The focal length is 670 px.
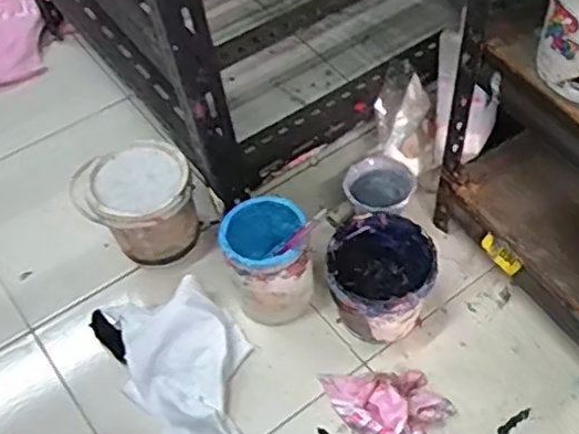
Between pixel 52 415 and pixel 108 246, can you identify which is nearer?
pixel 52 415

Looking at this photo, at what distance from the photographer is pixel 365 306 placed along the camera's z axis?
2.491 ft

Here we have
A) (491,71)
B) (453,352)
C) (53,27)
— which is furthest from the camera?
(53,27)

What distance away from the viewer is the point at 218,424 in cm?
78.0

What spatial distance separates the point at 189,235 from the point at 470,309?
1.290 feet

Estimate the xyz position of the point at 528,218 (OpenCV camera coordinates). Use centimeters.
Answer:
(30.9, 0.1, 84.5)

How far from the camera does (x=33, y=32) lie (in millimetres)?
1317

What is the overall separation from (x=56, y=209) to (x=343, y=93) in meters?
0.442

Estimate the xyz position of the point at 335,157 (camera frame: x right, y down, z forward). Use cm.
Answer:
(7.4, -9.2, 106.2)

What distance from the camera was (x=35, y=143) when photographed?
1162mm

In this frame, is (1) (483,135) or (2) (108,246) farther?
(2) (108,246)

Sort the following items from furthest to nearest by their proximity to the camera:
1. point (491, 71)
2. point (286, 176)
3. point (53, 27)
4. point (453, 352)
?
point (53, 27)
point (286, 176)
point (453, 352)
point (491, 71)

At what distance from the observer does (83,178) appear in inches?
36.20

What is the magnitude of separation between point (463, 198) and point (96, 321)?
49.9 centimetres

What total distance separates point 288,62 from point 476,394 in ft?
2.489

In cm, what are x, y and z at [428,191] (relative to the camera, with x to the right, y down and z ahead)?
(20.5, -3.7, 98.0)

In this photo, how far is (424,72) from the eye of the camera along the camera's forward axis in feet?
3.057

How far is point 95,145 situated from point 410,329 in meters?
0.633

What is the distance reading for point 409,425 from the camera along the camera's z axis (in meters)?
0.737

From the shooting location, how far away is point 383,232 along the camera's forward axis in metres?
0.841

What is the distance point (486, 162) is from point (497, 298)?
18.3 cm

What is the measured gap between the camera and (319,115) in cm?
89.1

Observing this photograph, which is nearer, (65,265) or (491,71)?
(491,71)
